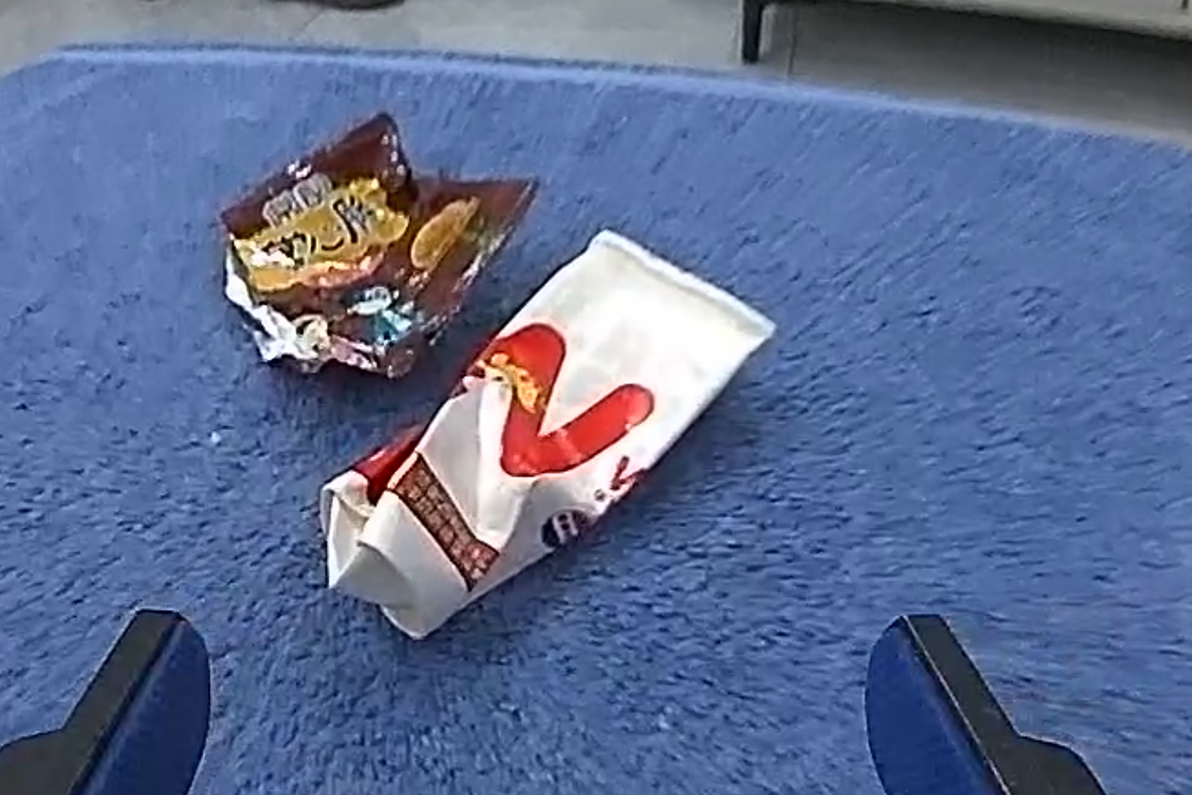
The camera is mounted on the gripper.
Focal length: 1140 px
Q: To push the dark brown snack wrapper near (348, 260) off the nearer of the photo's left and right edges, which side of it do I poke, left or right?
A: right
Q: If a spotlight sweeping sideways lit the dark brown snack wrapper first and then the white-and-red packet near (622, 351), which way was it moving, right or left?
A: right
